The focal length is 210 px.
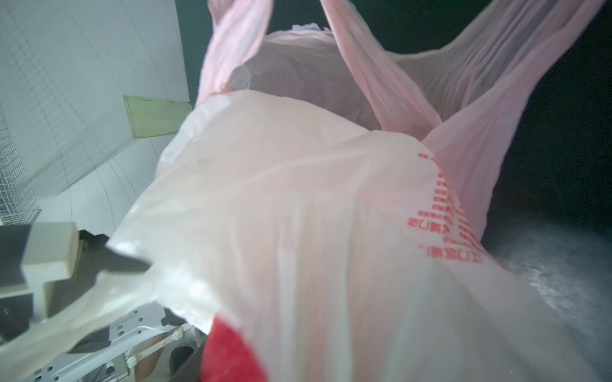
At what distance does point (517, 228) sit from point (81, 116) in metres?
0.75

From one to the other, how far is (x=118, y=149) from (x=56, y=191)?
0.485 ft

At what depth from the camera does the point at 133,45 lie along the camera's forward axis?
0.51 m

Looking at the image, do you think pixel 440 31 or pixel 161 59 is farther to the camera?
pixel 161 59

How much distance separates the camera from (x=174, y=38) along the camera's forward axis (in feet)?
1.81

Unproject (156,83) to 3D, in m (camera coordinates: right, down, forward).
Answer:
(-0.396, -0.251, 0.553)

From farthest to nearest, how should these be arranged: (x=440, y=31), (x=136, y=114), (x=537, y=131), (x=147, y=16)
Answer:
(x=147, y=16) > (x=136, y=114) > (x=440, y=31) > (x=537, y=131)

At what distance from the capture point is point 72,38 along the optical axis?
449 mm

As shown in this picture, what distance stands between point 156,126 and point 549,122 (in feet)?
1.84

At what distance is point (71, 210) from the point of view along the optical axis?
0.52 metres

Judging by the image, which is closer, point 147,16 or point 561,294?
point 561,294

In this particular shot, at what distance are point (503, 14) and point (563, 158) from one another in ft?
0.22

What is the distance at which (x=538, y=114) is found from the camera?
99 mm

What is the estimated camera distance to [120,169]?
1.822ft

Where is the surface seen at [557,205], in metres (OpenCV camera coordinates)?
(0.120, 0.008, 0.103)

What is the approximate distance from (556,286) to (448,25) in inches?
5.50

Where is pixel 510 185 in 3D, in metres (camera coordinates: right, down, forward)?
(0.106, -0.001, 0.113)

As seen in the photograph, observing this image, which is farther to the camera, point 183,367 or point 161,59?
point 161,59

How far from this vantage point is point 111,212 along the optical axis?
1.854 feet

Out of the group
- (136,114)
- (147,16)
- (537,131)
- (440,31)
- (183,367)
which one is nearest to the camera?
(183,367)

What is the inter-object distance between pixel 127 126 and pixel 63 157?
138mm

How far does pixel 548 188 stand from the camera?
10.4cm

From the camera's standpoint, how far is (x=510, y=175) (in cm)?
11.2
